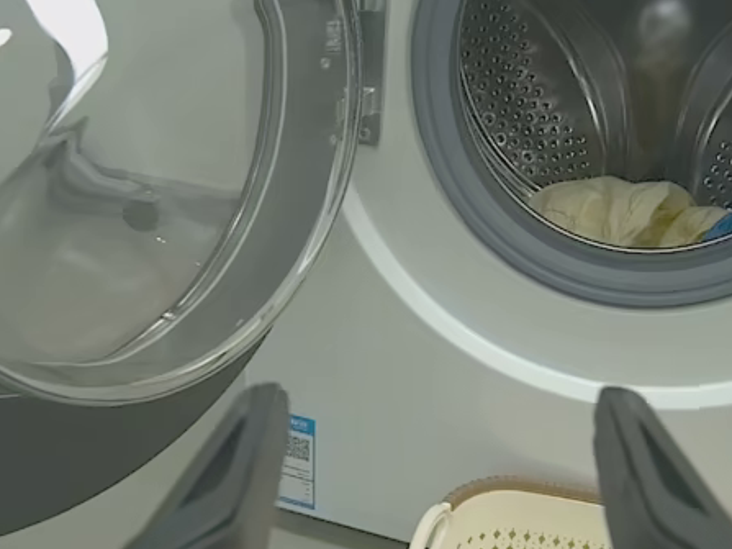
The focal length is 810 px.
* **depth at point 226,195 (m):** 0.462
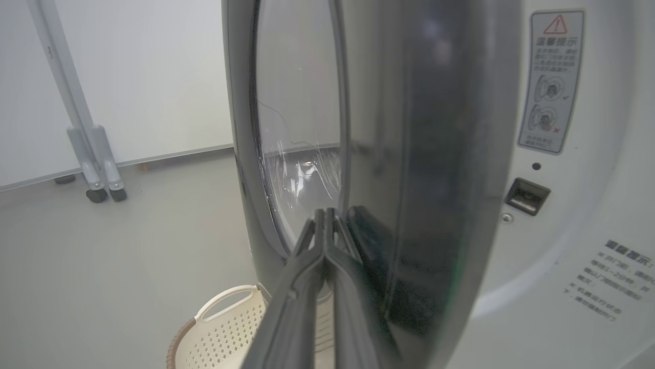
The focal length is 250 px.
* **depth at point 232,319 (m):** 0.463
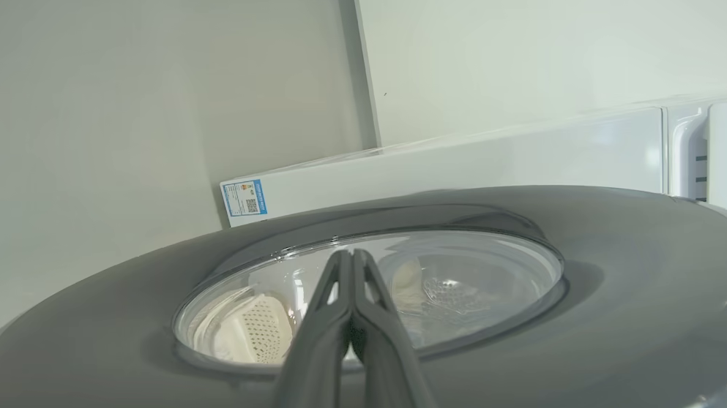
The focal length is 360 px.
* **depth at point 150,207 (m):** 0.595
